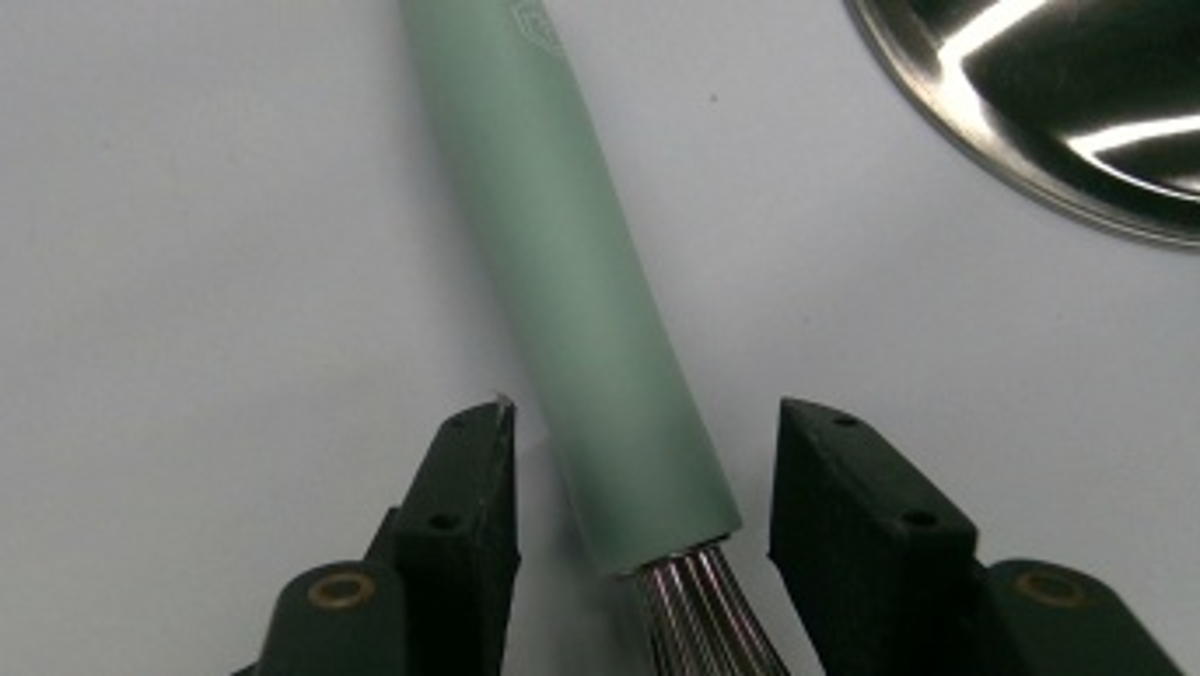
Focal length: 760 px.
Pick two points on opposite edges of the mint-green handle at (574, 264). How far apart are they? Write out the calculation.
Actual size: about 2.1 cm
Edges: (501, 291), (632, 243)
Size in pixels = sqrt((632 - 501)^2 + (291 - 243)^2) = 140 px
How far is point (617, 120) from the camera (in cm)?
14.0
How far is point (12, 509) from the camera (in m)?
0.124
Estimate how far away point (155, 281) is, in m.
0.132
